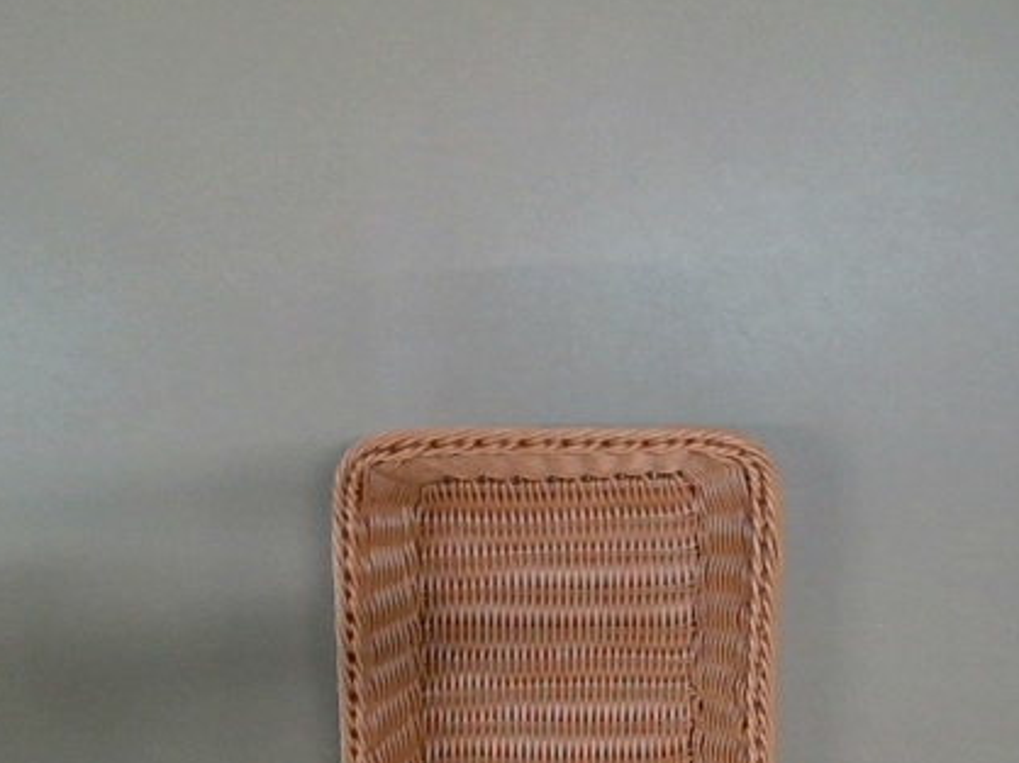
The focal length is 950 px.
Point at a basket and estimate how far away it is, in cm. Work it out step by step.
Position in the image: (557, 591)
Edge pixels: (342, 717), (771, 717)
Apparent size = 771 - 342 = 429 px
Physical size ≈ 23.9 cm
Distance = focal length · physical size / apparent size = 950 · 23.9 / 429 = 52.9 cm
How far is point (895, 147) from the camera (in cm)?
54.8
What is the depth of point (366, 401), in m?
0.558
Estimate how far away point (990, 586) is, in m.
0.583
